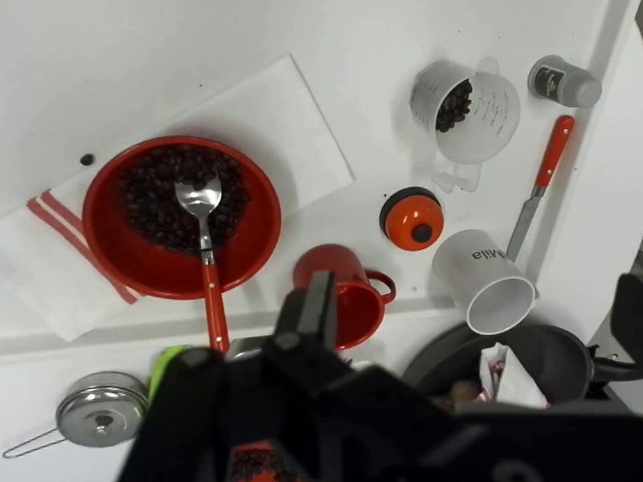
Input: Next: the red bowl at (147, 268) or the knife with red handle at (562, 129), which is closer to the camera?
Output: The red bowl
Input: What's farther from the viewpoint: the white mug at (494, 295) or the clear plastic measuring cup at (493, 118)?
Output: The white mug
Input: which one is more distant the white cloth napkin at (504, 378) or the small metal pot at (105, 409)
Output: The white cloth napkin
